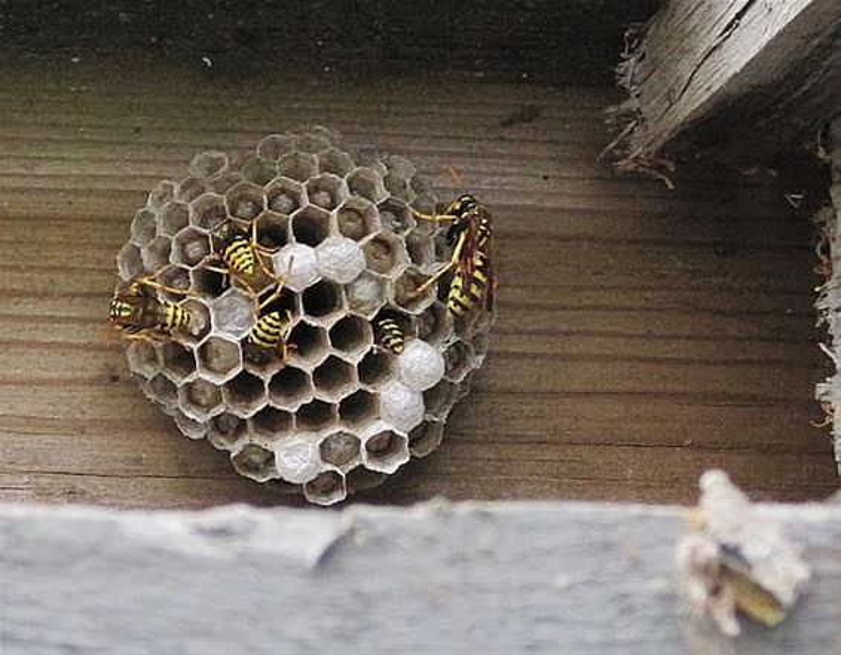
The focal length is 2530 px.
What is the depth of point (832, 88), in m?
0.31
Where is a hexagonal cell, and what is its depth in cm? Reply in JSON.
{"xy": [219, 360], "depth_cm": 31.9}
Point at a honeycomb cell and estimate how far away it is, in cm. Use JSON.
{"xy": [234, 314], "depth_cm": 31.8}
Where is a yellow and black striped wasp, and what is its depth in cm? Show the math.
Pixel: (465, 256)
Endpoints: (464, 193), (467, 312)
Span in pixels = sqrt((467 - 464)^2 + (312 - 193)^2) = 119 px
Actual span: about 1.5 cm
Depth = focal length * actual span / span in pixels = 2530 * 1.5 / 119 = 31.9 cm
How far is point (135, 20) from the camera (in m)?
0.33
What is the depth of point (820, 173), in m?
0.34
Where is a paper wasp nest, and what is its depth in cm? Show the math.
Pixel: (329, 306)
Endpoints: (219, 152), (376, 481)
Span in pixels = sqrt((376 - 219)^2 + (481 - 152)^2) = 365 px
Actual span: about 4.7 cm
Depth = focal length * actual span / span in pixels = 2530 * 4.7 / 365 = 32.6 cm
